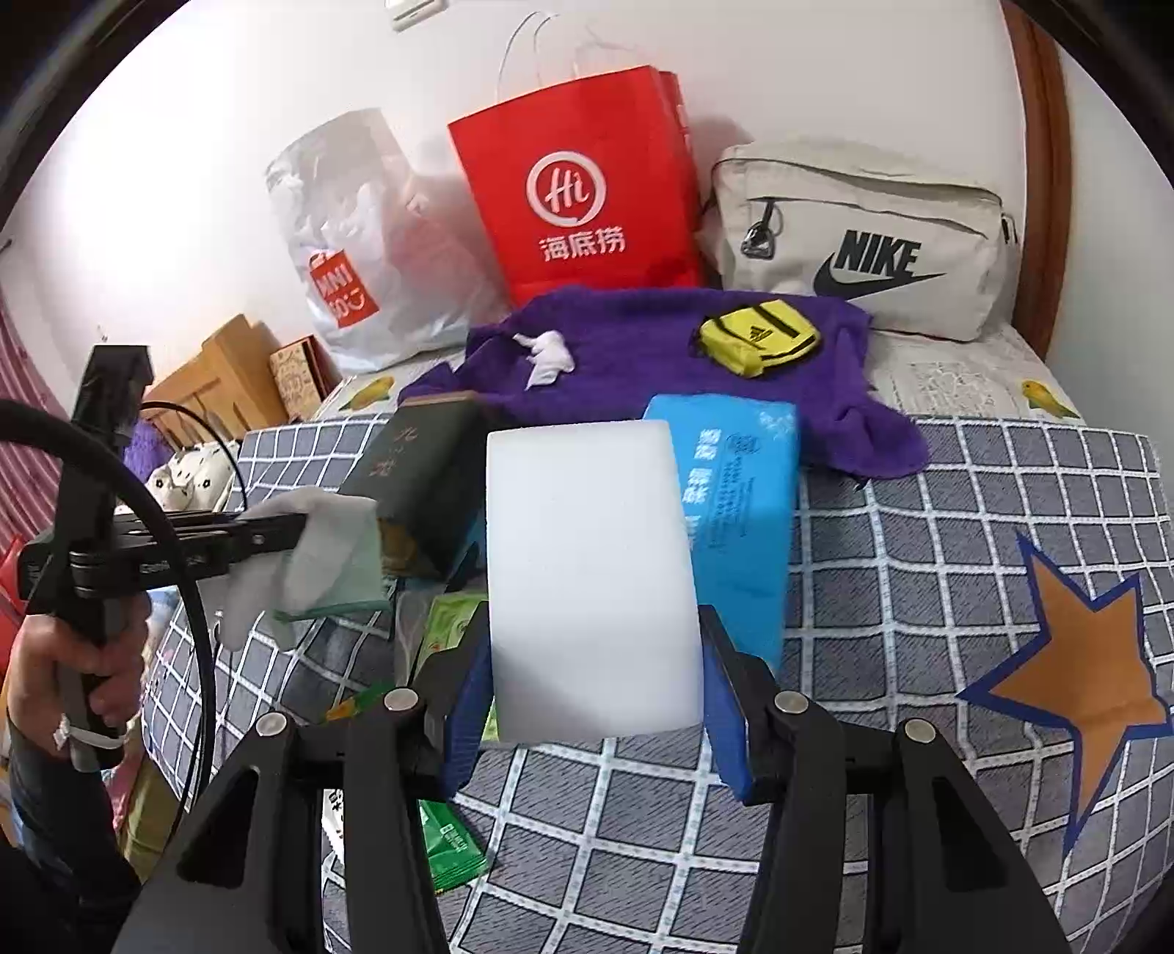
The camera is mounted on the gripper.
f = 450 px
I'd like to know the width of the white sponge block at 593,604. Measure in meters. ~0.047 m.
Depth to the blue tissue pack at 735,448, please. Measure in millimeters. ~211 mm.
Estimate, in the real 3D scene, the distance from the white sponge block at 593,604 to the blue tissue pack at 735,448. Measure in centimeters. ~14.0 cm.
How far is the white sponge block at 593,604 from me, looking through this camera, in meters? ~0.099 m.
